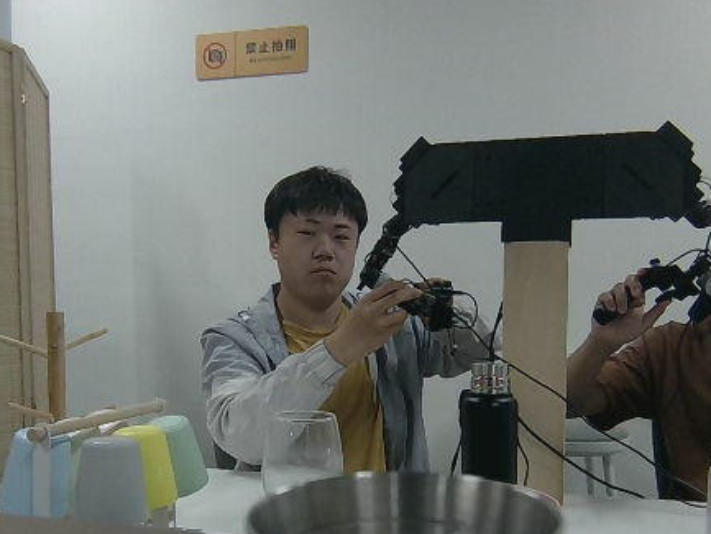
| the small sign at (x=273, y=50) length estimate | 386 millimetres |
